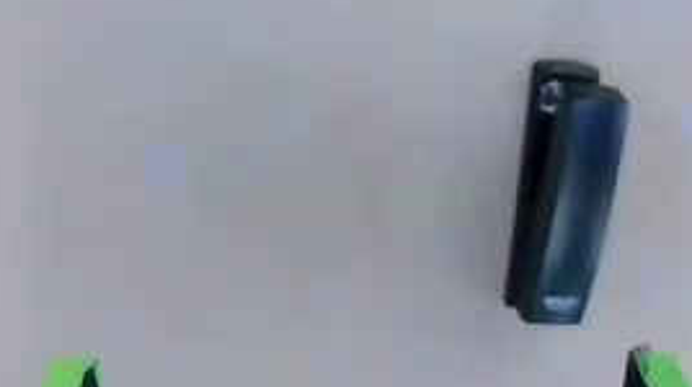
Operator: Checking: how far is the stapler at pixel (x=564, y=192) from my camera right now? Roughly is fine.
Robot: It's 39 cm away.
